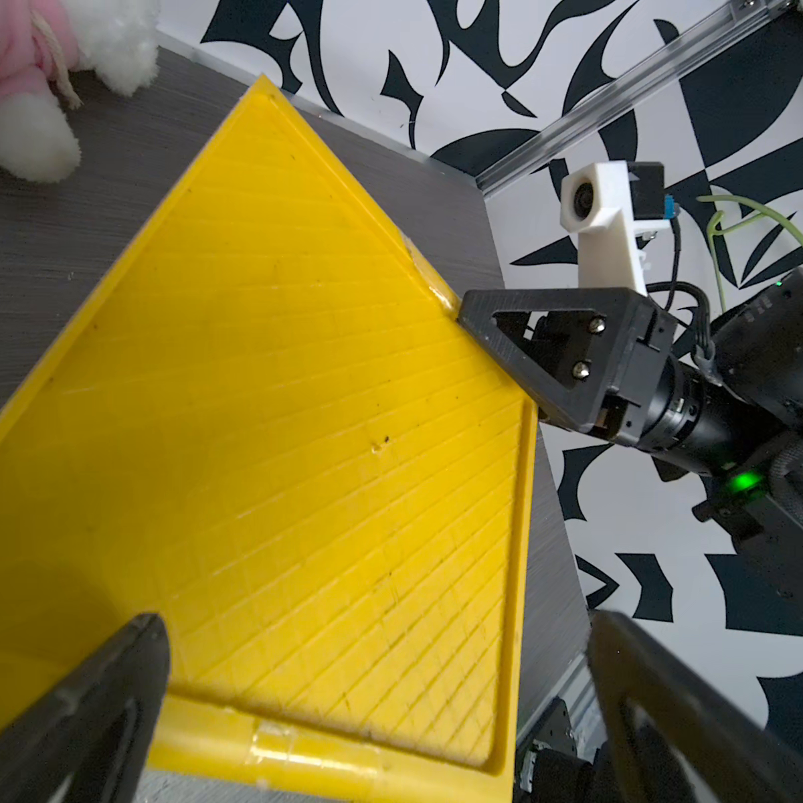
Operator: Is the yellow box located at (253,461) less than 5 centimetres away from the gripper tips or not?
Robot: no
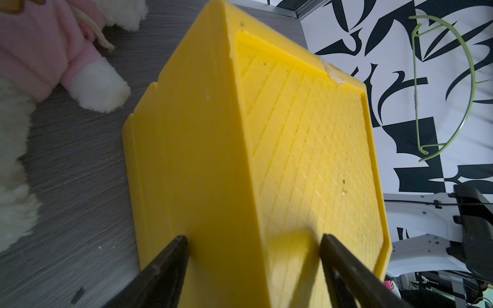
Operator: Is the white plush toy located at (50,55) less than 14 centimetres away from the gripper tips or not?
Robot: no
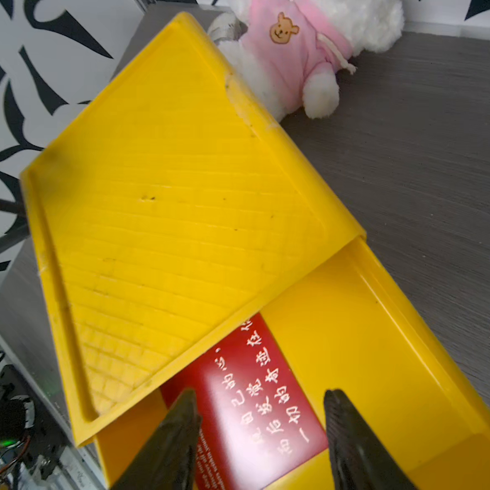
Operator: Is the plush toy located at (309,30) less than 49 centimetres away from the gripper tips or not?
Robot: yes
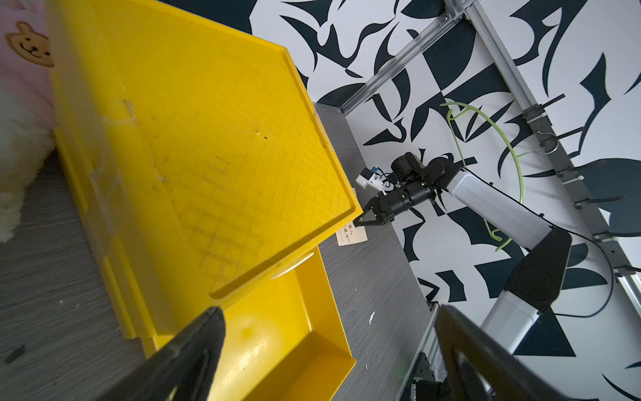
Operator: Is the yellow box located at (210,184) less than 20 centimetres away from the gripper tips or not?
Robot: yes
